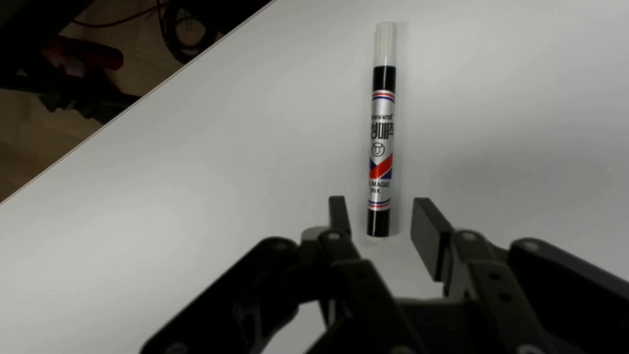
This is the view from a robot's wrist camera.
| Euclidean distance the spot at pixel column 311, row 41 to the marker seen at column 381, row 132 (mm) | 83 |
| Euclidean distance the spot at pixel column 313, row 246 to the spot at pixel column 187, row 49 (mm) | 1060 |
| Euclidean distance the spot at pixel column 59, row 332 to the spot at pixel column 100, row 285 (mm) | 66 |
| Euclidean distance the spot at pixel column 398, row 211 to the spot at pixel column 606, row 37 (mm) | 168 |
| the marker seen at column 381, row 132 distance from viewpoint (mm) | 246 |
